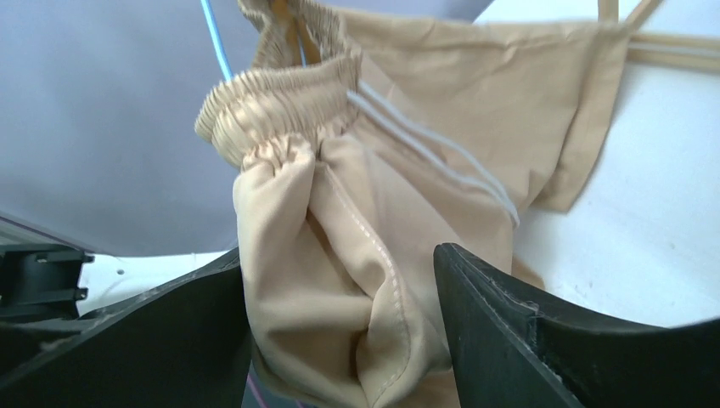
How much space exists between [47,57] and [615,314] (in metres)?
0.746

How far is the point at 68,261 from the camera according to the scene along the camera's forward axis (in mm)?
384

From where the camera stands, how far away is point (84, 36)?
47.9 centimetres

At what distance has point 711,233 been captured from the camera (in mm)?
374

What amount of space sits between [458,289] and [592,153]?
456 millimetres

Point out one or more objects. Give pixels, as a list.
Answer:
- beige shorts (407, 169)
- gathered waistband (280, 106)

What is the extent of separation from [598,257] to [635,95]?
0.788ft

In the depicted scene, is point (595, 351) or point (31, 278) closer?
point (595, 351)

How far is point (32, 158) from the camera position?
1.704ft

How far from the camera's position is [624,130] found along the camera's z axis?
473 millimetres

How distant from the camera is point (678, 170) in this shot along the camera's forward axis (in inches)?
16.41

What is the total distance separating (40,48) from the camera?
46.2 cm

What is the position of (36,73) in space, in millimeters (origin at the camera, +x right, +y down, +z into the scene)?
(-418, -168, 473)

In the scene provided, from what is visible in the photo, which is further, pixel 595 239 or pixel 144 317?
pixel 595 239

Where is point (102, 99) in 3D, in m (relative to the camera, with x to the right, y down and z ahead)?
(-0.369, -0.149, 0.525)

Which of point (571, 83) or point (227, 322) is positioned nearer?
point (227, 322)

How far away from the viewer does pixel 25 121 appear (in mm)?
493

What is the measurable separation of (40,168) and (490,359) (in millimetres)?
670
